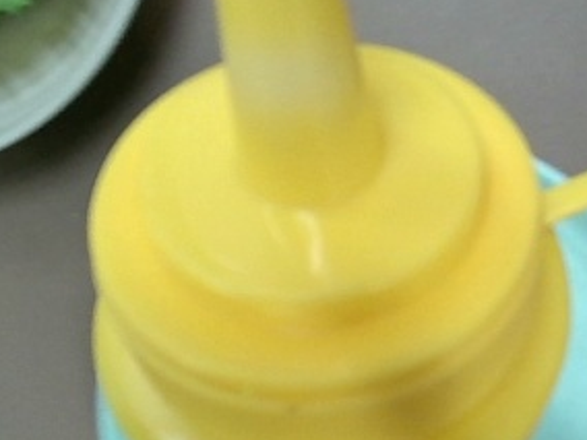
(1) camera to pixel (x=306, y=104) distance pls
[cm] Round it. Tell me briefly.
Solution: Depth: 7 cm.
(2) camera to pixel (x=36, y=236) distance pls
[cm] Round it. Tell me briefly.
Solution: Depth: 31 cm.
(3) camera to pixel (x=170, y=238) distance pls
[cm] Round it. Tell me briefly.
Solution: Depth: 7 cm.
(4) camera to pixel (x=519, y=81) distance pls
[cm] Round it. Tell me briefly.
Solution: Depth: 27 cm.
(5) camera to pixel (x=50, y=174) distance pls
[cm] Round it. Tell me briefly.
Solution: Depth: 31 cm.
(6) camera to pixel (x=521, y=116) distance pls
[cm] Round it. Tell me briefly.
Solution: Depth: 27 cm.
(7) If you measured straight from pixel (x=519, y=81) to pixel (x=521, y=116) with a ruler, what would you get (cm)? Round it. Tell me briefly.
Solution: Approximately 1 cm.
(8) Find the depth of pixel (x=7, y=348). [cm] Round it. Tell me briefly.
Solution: 32 cm.
